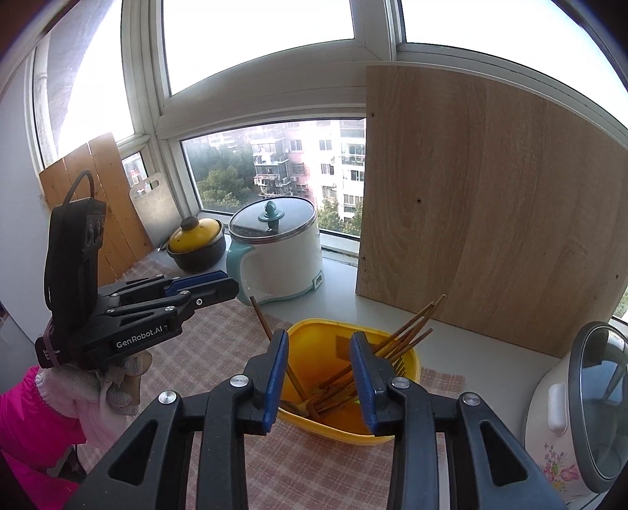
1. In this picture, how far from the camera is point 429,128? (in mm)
260 millimetres
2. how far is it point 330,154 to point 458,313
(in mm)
407 millimetres
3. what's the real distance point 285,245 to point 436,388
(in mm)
335 millimetres
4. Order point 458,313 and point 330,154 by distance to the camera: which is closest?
point 458,313
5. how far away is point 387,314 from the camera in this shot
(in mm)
431 millimetres
